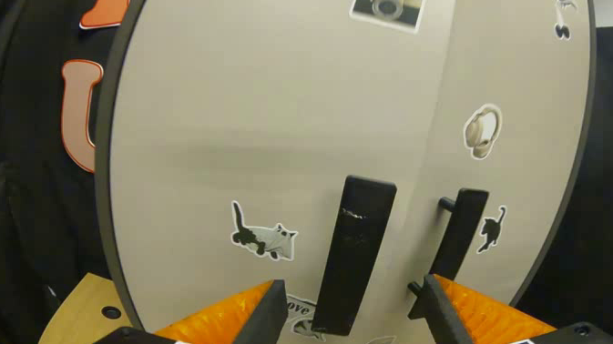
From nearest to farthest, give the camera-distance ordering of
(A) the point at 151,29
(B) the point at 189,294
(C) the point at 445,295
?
(C) the point at 445,295 → (A) the point at 151,29 → (B) the point at 189,294

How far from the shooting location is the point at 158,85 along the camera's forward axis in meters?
0.188

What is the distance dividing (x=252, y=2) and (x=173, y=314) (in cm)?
33.7

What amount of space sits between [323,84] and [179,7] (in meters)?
0.132

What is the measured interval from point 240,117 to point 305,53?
0.069 m

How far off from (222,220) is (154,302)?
0.154 metres

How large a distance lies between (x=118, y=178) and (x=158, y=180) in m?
0.041

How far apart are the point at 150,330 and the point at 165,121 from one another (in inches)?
11.17

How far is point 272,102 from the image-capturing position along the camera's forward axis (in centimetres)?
19.8

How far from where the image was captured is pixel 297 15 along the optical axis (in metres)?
0.178

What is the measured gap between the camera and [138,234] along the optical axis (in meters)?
0.225

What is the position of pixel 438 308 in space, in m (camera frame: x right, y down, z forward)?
(0.060, 0.077, 0.116)

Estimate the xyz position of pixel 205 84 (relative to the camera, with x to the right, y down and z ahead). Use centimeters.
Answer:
(-7.4, -6.8, 19.1)

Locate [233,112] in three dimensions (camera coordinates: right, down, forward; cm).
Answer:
(-5.3, -4.6, 19.8)

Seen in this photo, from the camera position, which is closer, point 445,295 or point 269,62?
point 445,295

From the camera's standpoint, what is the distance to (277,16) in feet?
0.585

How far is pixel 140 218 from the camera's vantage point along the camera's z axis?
0.722 feet

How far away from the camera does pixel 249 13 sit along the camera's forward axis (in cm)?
17.6

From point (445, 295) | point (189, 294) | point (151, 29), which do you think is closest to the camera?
point (445, 295)

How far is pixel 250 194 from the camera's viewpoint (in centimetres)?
21.8

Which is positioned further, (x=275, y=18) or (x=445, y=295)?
(x=275, y=18)

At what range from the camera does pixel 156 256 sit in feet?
0.761

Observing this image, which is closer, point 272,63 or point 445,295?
point 445,295
